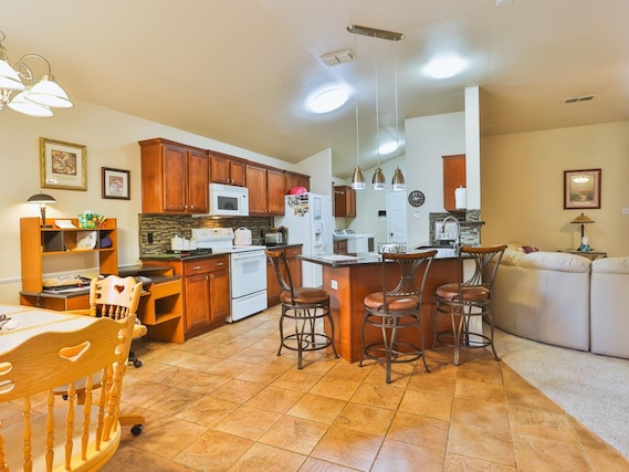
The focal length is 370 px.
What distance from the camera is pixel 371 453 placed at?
198 cm

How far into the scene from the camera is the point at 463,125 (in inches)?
214

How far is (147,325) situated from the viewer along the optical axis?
3805mm

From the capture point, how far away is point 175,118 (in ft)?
14.3

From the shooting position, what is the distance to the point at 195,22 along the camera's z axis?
300cm

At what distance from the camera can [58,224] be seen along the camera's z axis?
3.04 meters

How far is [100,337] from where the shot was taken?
122cm

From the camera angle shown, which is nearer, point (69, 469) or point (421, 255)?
point (69, 469)

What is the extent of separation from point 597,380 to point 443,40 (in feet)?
10.4

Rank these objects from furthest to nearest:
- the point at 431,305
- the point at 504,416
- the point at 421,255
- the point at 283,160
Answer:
the point at 283,160 > the point at 431,305 > the point at 421,255 > the point at 504,416

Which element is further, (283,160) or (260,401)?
(283,160)

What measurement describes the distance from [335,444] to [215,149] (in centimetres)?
425

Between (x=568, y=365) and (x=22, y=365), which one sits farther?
(x=568, y=365)

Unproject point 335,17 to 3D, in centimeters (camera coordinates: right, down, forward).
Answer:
(18, -186, 315)

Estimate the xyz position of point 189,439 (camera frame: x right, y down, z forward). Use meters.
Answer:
(-0.73, 1.18, 2.14)

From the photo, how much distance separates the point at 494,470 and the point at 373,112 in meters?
4.96

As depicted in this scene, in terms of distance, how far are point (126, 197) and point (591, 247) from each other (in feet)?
23.5

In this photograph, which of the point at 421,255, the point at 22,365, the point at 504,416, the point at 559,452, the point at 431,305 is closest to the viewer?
the point at 22,365

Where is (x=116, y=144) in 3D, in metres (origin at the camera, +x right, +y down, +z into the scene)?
(-2.08, -0.96, 3.84)

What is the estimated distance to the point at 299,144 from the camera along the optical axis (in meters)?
6.35

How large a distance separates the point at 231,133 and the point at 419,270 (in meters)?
3.23

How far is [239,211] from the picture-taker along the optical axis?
509 centimetres

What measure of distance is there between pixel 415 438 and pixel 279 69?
3.64 metres
